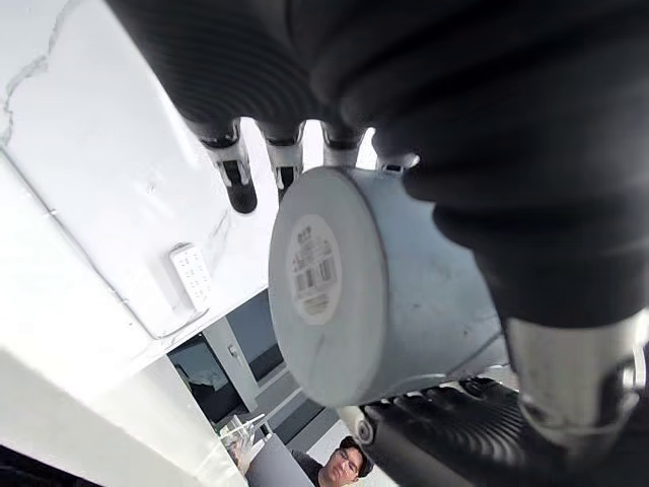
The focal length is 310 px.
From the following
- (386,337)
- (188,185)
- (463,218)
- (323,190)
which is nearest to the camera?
(463,218)

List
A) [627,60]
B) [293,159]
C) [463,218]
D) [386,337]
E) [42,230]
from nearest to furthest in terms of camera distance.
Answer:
1. [627,60]
2. [463,218]
3. [386,337]
4. [293,159]
5. [42,230]

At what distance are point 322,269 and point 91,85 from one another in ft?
2.011

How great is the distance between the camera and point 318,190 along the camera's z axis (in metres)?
0.110

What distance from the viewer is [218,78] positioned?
7.6 cm

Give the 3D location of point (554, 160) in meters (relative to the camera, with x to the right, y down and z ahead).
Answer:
(0.033, -0.013, 0.046)

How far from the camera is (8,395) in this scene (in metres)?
0.143

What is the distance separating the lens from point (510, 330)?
0.228 ft

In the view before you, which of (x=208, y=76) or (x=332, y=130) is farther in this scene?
(x=332, y=130)

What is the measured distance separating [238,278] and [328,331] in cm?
87.7

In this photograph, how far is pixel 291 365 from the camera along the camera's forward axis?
0.128m

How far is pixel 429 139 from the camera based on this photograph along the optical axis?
0.056m

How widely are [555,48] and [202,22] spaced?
0.061m

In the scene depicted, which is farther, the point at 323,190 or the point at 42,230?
the point at 42,230

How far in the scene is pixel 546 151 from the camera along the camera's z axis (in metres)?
0.046

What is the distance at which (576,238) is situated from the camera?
0.169 feet

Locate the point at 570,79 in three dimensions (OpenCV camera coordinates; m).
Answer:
(0.032, -0.023, 0.041)

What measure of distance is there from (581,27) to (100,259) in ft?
2.592

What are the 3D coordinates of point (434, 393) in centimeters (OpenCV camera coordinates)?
(3.4, 4.8, 10.2)

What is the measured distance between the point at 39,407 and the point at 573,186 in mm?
241

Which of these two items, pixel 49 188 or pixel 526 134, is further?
pixel 49 188

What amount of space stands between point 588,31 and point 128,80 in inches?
26.40

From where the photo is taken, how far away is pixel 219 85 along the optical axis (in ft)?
0.257
